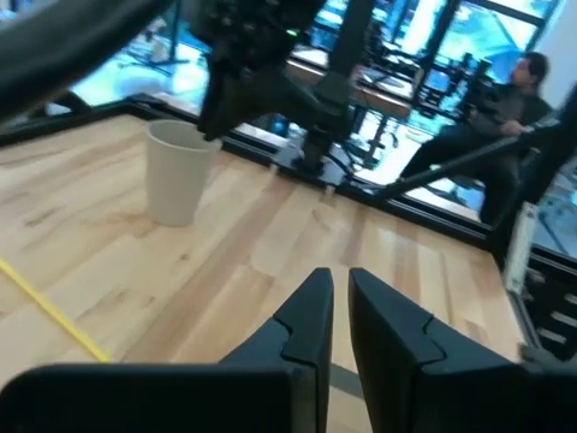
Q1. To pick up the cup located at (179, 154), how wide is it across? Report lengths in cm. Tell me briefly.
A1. The width of the cup located at (179, 154) is 7.4 cm.

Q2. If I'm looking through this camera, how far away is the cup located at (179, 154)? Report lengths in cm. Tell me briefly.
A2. The cup located at (179, 154) appears at a camera distance of 42.9 cm.

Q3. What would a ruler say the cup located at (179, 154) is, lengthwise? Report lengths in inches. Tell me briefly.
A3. Along its longest axis, the cup located at (179, 154) measures 5.1 in.

